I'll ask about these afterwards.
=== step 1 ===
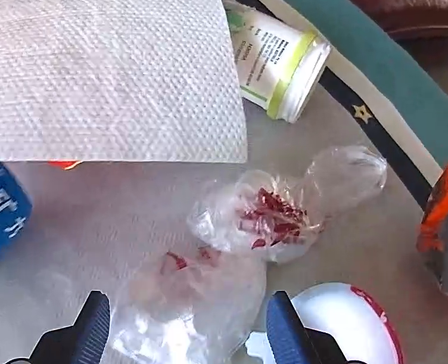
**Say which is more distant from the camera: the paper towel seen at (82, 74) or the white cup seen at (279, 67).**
Of the paper towel seen at (82, 74) and the white cup seen at (279, 67), the one with the larger depth is the white cup.

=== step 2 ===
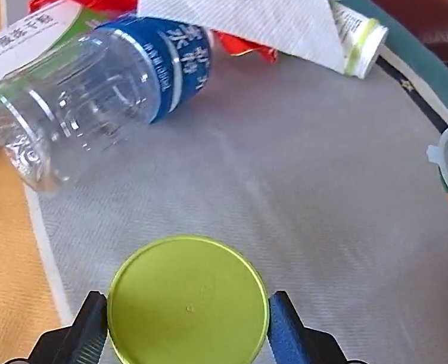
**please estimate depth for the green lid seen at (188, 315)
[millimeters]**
The camera depth at the green lid seen at (188, 315) is 113 mm.

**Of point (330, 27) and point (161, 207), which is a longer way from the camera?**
Of the pair point (330, 27) and point (161, 207), the one farther out is point (330, 27).

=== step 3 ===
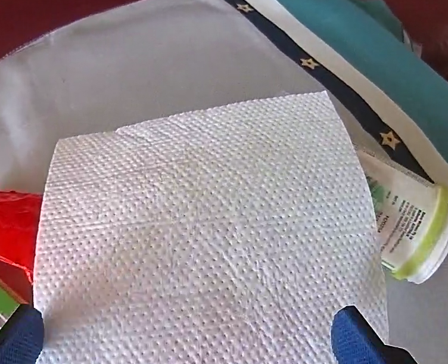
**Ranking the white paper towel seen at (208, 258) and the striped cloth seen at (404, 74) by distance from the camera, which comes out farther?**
Of the white paper towel seen at (208, 258) and the striped cloth seen at (404, 74), the more remote from the camera is the striped cloth.

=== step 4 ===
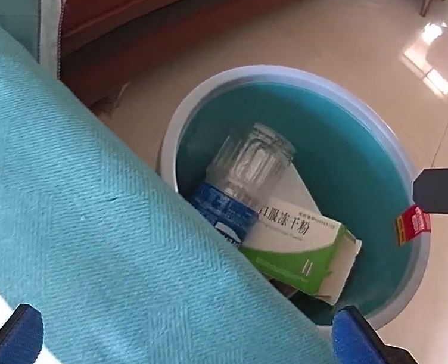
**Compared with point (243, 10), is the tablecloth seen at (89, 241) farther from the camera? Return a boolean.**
false

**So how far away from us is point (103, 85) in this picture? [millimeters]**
The camera is separated from point (103, 85) by 581 mm.

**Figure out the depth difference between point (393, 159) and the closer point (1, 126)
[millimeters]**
Depth-wise, point (393, 159) exceeds point (1, 126) by 160 mm.

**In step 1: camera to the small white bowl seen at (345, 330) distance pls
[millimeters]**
By my estimate, the small white bowl seen at (345, 330) is 128 mm from the camera.

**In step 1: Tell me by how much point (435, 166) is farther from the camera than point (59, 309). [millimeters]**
With point (59, 309) set to zero depth, point (435, 166) sits at 93 mm.

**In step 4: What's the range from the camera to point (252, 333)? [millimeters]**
Along the camera's viewing axis, point (252, 333) is 150 mm out.

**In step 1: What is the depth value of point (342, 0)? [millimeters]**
Point (342, 0) lies at roughly 316 mm from the camera.

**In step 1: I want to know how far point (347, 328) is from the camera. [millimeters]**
Relative to the camera, point (347, 328) sits at a depth of 128 mm.

